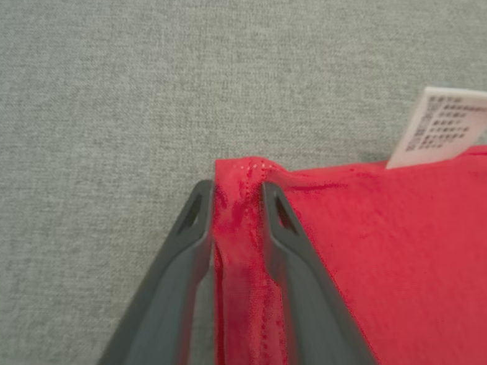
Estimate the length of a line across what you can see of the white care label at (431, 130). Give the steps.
Physical size ~ 3.5 cm
Edges: (389, 168), (477, 91)
Size in pixels = sqrt((477 - 389)**2 + (168 - 91)**2) = 117 px
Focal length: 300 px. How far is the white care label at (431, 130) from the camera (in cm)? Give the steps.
Depth = focal length * physical size / size in pixels = 300 * 3.5 / 117 = 9.0 cm
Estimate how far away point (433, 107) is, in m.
0.084
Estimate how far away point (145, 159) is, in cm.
10.7
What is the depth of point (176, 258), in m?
0.072
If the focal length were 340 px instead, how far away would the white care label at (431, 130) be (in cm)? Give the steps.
Depth = focal length * physical size / size in pixels = 340 * 3.5 / 117 = 10.2 cm
